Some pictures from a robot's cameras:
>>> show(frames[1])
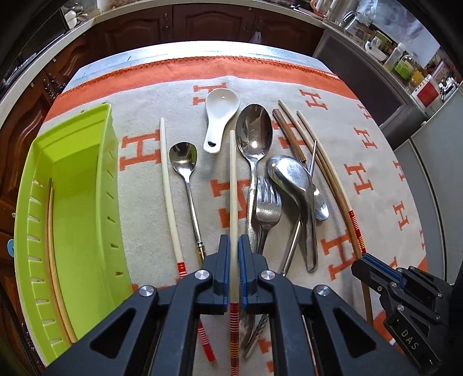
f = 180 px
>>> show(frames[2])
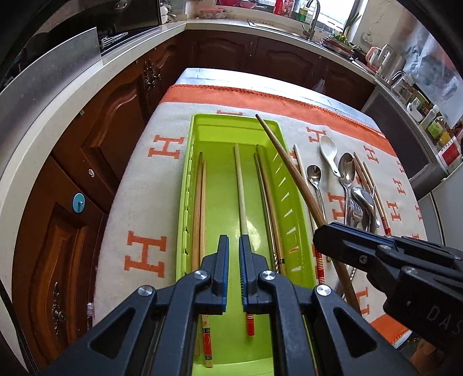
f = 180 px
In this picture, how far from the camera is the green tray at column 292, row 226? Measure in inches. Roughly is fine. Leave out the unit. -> 7
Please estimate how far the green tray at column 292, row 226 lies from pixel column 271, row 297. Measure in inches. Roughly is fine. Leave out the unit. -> 5
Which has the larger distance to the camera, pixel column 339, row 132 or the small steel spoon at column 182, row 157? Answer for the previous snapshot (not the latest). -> pixel column 339, row 132
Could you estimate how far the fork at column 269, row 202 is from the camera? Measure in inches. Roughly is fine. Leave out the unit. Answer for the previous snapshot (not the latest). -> 6
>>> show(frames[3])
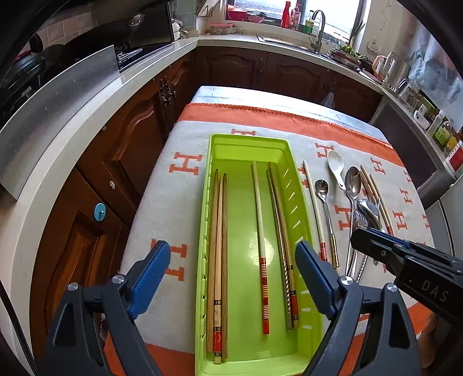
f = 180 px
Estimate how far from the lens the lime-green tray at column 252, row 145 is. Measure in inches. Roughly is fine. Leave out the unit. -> 10
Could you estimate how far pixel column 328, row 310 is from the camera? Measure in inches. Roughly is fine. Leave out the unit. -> 2
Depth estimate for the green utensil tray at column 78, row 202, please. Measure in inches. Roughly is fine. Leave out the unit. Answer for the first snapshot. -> 5
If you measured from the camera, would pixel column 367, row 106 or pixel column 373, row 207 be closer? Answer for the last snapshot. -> pixel column 373, row 207
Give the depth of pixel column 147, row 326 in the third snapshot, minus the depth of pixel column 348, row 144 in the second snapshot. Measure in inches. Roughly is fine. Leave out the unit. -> -7
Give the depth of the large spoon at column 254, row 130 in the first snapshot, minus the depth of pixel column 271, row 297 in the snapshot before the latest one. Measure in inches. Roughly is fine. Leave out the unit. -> 4
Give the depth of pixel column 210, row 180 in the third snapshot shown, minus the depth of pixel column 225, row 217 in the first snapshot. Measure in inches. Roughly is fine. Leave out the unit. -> 3
